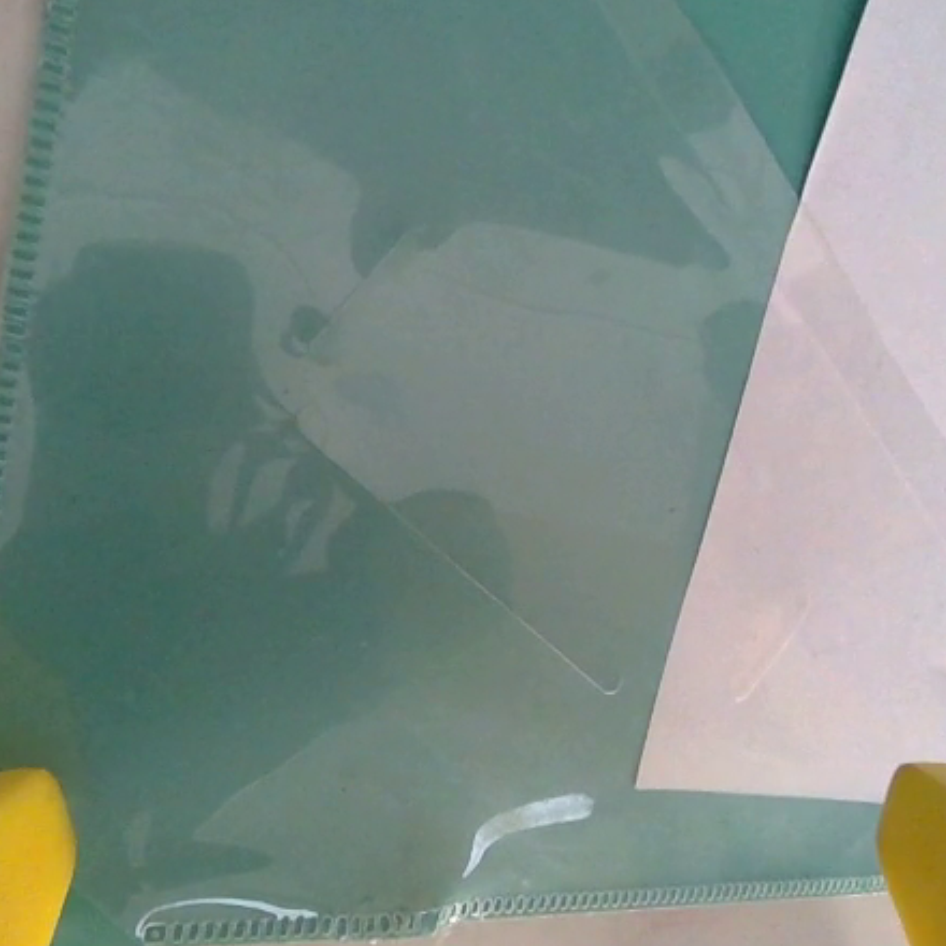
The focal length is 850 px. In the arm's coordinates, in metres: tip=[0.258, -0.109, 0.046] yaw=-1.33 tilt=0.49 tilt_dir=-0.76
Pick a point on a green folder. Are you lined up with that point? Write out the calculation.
Green folder: pixel (388, 280)
Spot straight below the gripper: (386, 704)
Error right in the picture: about 0.002 m
Error up in the picture: about 0.058 m
Picture right, in the arm's axes = (cos(yaw), sin(yaw)) = (cos(-1.33), sin(-1.33)) = (0.238, -0.971)
Picture up, in the arm's axes = (-sin(yaw), cos(yaw)) = (0.971, 0.238)
Move = error right * picture right + error up * picture up = 0.002 * (0.238, -0.971) + 0.058 * (0.971, 0.238) = (0.057, 0.012) m
New position = tip + move = (0.258, -0.109) + (0.057, 0.012) = (0.315, -0.097) m
Distance to move = sqrt(0.057^2 + 0.012^2) = 0.058 m
Lined up (within 0.02 m)? 0.058 >= 0.02, so no
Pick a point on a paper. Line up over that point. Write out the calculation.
Paper: pixel (919, 588)
Spot straight below the gripper: (386, 704)
Error right in the picture: about 0.105 m
Error up in the picture: about 0.003 m
Picture right, in the arm's axes = (cos(yaw), sin(yaw)) = (cos(-1.33), sin(-1.33)) = (0.238, -0.971)
Picture up, in the arm's axes = (-sin(yaw), cos(yaw)) = (0.971, 0.238)
Move = error right * picture right + error up * picture up = 0.105 * (0.238, -0.971) + 0.003 * (0.971, 0.238) = (0.028, -0.101) m
New position = tip + move = (0.258, -0.109) + (0.028, -0.101) = (0.286, -0.210) m
Distance to move = sqrt(0.028^2 + (-0.101)^2) = 0.105 m
Lined up already (within 0.02 m)? 0.105 >= 0.02, so no
